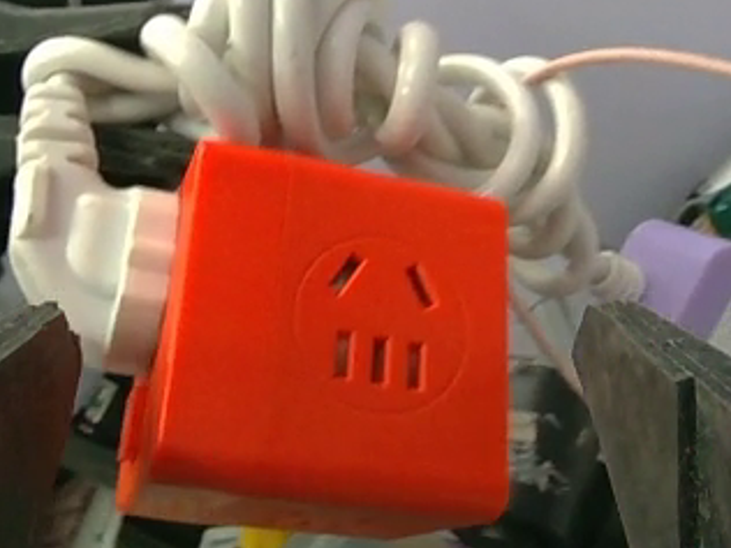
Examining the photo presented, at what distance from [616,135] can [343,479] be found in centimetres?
57.2

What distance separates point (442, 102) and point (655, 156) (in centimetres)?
52.9

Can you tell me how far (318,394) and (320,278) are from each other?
0.019m

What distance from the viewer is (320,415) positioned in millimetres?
150

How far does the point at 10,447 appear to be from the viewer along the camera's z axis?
0.123 m

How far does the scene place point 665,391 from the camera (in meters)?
0.115

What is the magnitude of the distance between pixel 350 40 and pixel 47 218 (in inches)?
2.55

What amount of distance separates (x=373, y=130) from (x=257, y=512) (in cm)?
7.7

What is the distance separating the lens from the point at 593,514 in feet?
1.374

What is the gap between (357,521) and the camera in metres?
0.162

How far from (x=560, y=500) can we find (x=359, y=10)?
11.29 inches

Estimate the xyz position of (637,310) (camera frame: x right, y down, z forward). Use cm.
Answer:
(4.1, 0.5, 13.6)

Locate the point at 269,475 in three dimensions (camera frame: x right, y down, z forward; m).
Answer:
(-0.015, 0.032, 0.147)

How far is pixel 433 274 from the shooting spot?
6.29 inches

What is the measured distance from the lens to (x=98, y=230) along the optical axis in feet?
0.521

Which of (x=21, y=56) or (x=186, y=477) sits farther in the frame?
(x=21, y=56)

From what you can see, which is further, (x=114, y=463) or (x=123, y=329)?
(x=114, y=463)

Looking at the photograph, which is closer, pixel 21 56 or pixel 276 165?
pixel 276 165

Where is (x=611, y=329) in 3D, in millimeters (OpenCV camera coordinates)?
(38, 8, 139)

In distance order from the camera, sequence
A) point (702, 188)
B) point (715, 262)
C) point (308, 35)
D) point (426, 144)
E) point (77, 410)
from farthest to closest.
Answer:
point (702, 188) → point (77, 410) → point (715, 262) → point (426, 144) → point (308, 35)

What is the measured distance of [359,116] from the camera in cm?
18.3

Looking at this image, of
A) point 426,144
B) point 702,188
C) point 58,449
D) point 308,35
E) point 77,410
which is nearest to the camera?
point 58,449

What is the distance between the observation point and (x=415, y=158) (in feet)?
0.629
